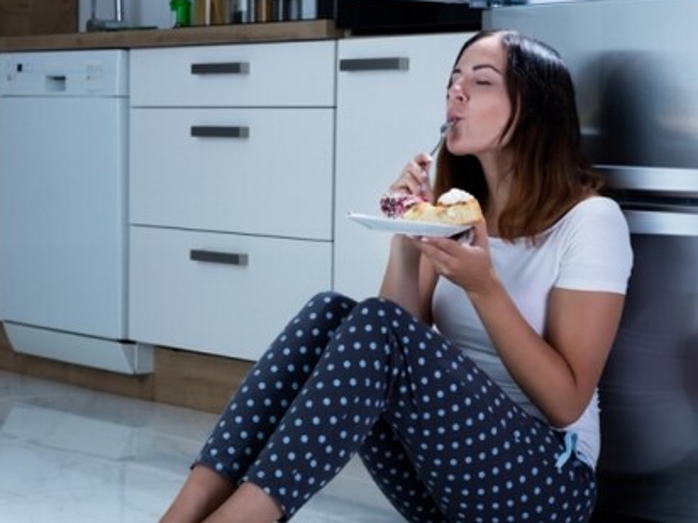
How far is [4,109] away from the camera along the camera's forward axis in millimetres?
4236

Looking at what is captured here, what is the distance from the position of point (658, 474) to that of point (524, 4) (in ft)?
2.63

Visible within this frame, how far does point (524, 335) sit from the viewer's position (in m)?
2.17

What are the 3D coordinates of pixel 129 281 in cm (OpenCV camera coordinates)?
(-52, 5, 388)

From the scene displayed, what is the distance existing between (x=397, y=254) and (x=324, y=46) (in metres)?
1.02

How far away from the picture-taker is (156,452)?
3.24 m

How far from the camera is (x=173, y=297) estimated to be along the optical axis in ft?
12.3

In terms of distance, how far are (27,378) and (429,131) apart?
5.32ft

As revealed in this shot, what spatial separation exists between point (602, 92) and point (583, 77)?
5cm

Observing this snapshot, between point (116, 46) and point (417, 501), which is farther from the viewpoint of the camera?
point (116, 46)

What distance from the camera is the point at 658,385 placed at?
246 centimetres

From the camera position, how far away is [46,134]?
4.08 m

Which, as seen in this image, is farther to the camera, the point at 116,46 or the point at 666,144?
the point at 116,46

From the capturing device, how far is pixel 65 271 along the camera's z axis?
13.2 ft

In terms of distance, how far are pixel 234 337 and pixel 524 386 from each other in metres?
1.46

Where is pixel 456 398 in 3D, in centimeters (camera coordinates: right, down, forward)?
(14, 18, 213)

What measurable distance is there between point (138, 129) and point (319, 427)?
192 cm

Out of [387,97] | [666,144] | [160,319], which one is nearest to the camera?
[666,144]

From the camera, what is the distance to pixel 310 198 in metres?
3.39

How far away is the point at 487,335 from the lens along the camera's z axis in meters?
2.37

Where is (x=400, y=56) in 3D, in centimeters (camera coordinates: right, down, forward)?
(10, -40, 314)

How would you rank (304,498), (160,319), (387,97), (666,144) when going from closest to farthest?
(304,498)
(666,144)
(387,97)
(160,319)

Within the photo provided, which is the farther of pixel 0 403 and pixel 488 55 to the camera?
pixel 0 403
